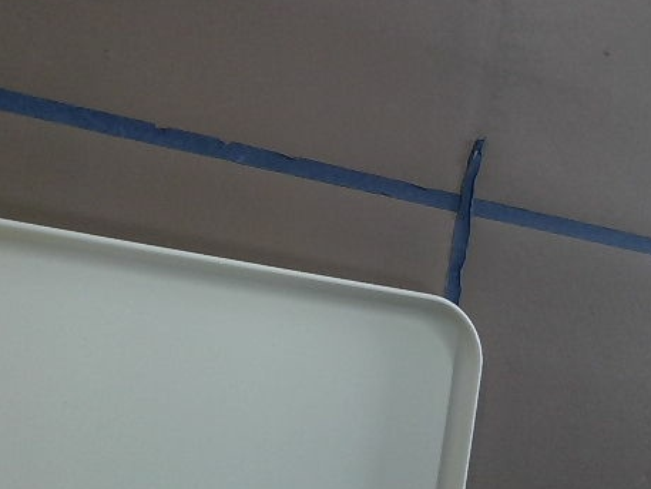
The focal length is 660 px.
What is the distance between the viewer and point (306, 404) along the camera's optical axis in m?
0.33

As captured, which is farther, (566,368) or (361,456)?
(566,368)

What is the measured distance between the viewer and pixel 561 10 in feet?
1.26

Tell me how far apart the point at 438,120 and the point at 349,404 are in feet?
0.52

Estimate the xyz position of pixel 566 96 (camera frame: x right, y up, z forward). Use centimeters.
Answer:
(14.2, 8.8, 38.1)

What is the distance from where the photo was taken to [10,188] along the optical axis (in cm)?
30.3

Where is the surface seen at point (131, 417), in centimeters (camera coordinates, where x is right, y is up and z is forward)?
(-8.8, -7.8, 31.2)

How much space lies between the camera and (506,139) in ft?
1.21

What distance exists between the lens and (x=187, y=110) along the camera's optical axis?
32.4 centimetres

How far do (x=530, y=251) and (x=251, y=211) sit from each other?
160 millimetres

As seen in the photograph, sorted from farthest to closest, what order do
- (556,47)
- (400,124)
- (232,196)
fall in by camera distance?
1. (556,47)
2. (400,124)
3. (232,196)

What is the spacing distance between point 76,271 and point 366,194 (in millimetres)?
145

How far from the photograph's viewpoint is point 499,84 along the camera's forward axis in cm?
37.0

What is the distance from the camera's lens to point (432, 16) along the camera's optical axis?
36.0cm

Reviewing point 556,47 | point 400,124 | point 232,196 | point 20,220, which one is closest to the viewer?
point 20,220

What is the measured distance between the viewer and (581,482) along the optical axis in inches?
14.77

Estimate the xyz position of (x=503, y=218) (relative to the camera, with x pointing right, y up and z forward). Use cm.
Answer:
(10.0, 1.4, 36.8)

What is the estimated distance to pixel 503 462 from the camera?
1.189ft

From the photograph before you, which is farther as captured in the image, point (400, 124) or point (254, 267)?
point (400, 124)

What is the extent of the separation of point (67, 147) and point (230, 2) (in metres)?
0.11

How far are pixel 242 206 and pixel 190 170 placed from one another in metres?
0.03

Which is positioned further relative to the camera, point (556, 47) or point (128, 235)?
point (556, 47)

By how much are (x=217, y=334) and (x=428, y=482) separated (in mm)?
134
